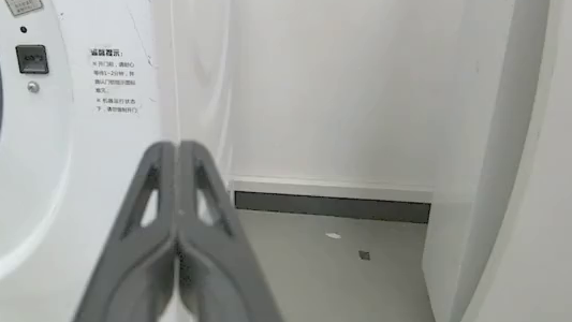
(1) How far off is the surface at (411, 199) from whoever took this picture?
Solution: Approx. 39.0 inches.
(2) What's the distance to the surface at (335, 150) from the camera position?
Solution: Approx. 37.6 inches.
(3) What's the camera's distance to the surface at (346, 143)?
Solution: Approx. 37.3 inches.
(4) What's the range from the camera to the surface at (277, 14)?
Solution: Approx. 32.9 inches.
